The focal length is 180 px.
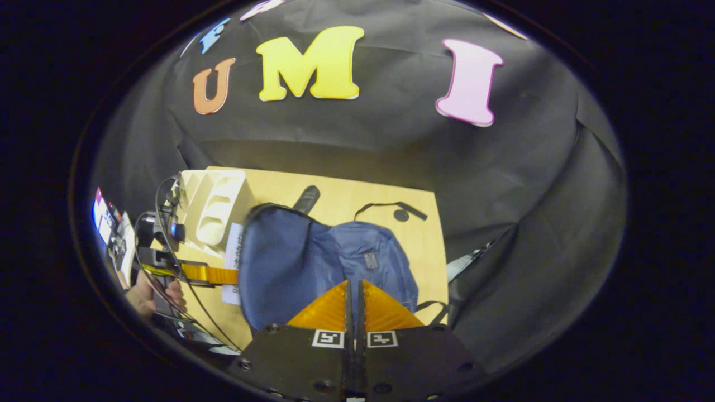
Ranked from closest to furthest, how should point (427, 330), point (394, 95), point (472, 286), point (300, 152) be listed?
point (427, 330) < point (394, 95) < point (300, 152) < point (472, 286)

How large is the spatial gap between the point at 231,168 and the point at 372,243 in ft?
2.624

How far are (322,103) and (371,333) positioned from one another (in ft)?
1.888

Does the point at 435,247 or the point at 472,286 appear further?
the point at 472,286

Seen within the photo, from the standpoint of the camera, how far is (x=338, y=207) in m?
0.588

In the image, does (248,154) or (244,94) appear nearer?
(244,94)

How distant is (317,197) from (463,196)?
0.527m

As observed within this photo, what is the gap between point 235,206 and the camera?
1.234ft

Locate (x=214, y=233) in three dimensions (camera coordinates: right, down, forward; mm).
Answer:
(-361, 80, 339)

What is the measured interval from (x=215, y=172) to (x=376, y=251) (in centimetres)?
55.0

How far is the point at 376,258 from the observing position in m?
0.409

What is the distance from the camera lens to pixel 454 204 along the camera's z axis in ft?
2.027

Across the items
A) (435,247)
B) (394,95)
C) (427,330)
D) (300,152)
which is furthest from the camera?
(300,152)

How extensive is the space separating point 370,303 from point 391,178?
583 millimetres

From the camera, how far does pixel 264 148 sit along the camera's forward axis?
61.1 centimetres

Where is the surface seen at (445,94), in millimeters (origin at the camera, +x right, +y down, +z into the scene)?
(225, -324, 333)

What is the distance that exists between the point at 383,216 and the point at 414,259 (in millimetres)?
184

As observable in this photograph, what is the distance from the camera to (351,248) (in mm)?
425

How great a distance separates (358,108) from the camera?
0.439 metres

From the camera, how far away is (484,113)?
319 millimetres

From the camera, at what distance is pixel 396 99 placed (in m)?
0.390

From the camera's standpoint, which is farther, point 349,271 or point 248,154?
point 248,154

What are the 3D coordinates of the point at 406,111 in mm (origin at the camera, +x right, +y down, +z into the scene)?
(132, -288, 408)
